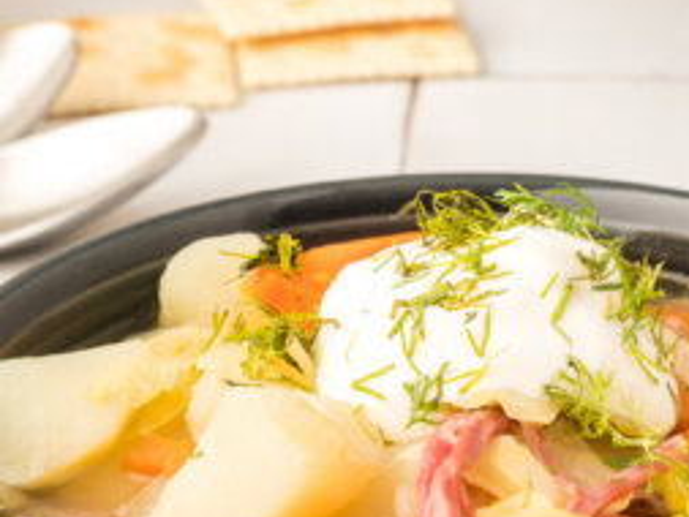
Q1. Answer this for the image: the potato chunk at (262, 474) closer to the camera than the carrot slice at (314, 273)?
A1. yep

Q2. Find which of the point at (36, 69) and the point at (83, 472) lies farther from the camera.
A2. the point at (36, 69)

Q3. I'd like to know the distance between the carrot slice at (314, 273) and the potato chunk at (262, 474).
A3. roughly 9 centimeters

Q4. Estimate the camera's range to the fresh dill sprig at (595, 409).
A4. roughly 49 centimeters

